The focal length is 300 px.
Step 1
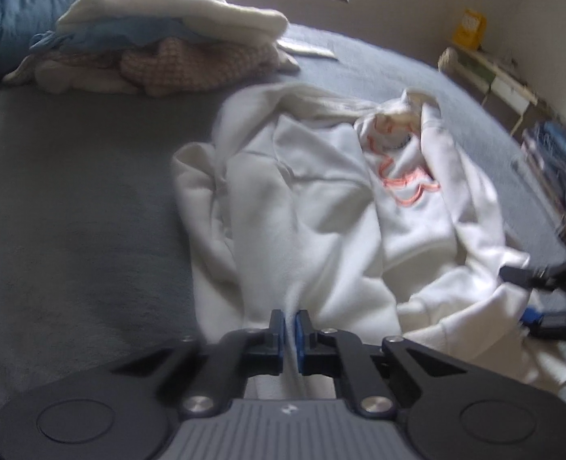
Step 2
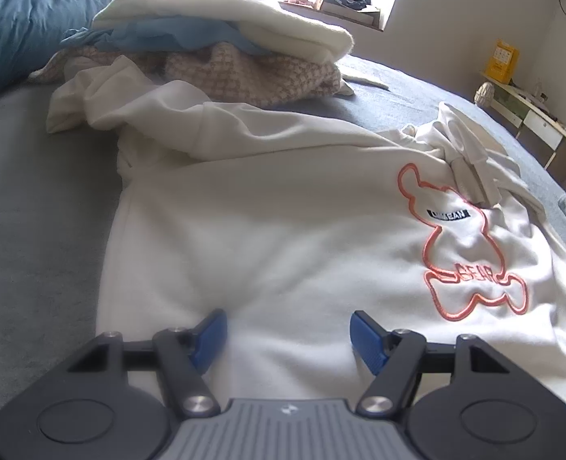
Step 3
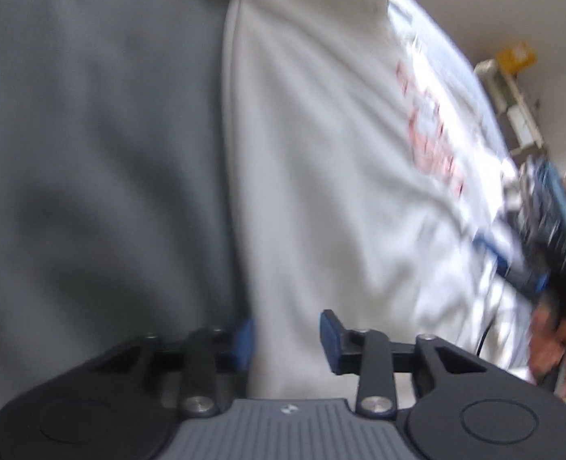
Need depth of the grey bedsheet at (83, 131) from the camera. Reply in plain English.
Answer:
Looks like 122 millimeters.
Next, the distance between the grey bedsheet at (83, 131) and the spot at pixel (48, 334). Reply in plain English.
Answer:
Around 99 millimeters, point to point.
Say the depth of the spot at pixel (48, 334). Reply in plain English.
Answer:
Close to 95 millimeters.
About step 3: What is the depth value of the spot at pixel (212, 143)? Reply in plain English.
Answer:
It's 165 millimeters away.
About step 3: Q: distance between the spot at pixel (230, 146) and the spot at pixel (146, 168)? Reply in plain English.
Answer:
Roughly 54 millimeters in a straight line.
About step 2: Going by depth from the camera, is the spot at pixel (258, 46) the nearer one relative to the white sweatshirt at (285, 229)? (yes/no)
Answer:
No.
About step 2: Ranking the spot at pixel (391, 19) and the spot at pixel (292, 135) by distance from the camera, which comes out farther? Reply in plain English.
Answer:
The spot at pixel (391, 19) is more distant.
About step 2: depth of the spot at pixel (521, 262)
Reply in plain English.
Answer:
Depth: 248 millimeters.
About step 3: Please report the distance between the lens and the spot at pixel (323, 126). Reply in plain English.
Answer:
That's 221 millimeters.
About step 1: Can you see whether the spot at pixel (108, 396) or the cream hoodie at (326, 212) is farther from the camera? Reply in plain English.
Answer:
The cream hoodie at (326, 212), it's more distant.
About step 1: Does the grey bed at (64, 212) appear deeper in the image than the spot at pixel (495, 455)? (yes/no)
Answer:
Yes.
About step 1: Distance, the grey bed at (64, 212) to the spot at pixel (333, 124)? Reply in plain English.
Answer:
Straight line: 322 millimeters.
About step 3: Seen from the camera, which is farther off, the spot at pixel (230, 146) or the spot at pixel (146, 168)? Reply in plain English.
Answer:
The spot at pixel (230, 146) sits farther back.
